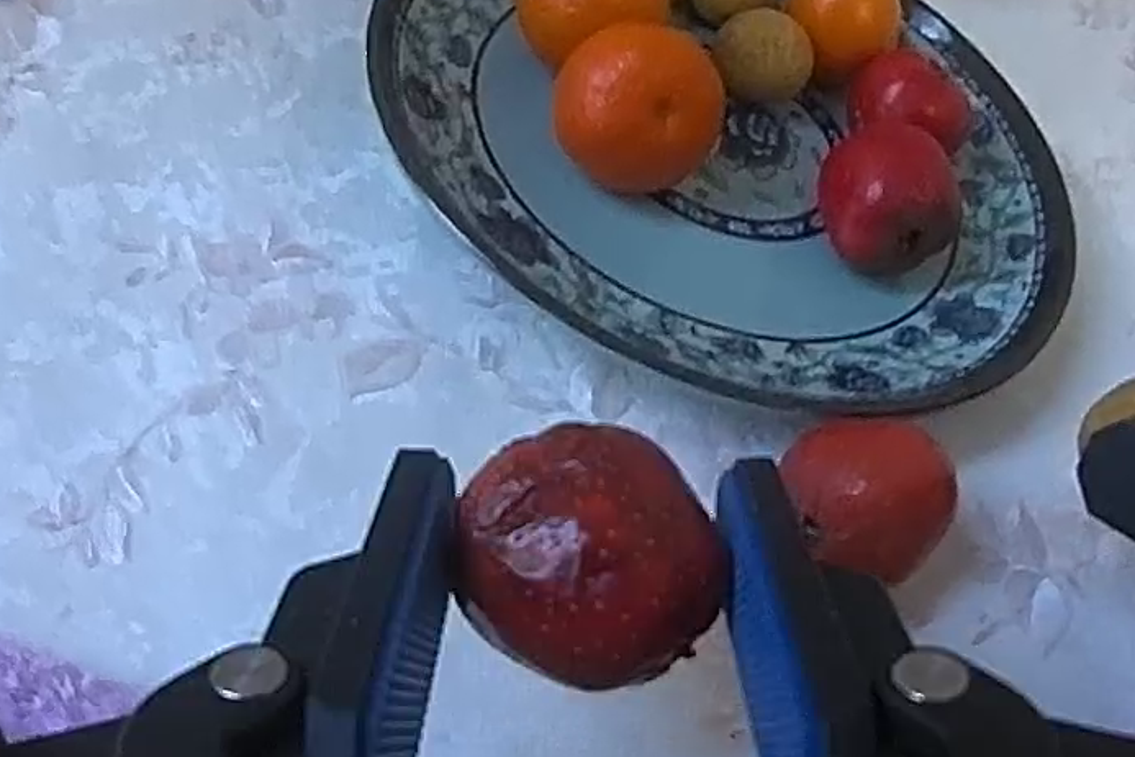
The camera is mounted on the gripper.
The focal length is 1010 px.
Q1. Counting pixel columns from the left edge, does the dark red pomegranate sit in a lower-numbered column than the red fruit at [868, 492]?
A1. Yes

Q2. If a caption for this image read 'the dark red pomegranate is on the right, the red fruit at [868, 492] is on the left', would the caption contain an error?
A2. Yes

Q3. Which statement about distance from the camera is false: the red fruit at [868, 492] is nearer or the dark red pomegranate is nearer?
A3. The red fruit is nearer

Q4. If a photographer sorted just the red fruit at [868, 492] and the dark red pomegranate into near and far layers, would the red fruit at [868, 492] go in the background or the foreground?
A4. The background

